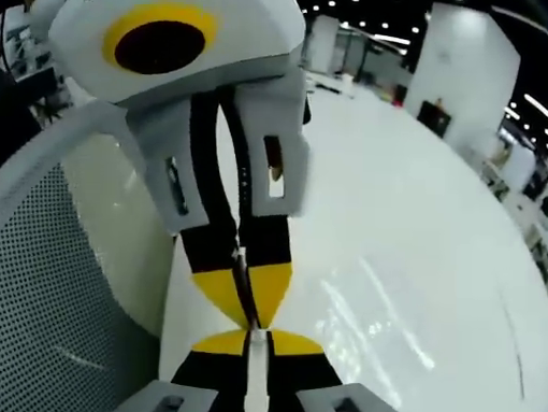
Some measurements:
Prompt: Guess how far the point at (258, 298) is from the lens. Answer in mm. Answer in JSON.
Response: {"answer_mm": 108}

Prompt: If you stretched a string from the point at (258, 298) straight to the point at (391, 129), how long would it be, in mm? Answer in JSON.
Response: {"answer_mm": 858}

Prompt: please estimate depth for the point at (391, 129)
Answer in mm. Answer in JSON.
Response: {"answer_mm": 749}

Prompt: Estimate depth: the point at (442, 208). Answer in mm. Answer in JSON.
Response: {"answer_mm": 411}

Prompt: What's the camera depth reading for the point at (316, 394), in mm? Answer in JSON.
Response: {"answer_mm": 47}

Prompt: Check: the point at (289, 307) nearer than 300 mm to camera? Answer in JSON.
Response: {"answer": true}

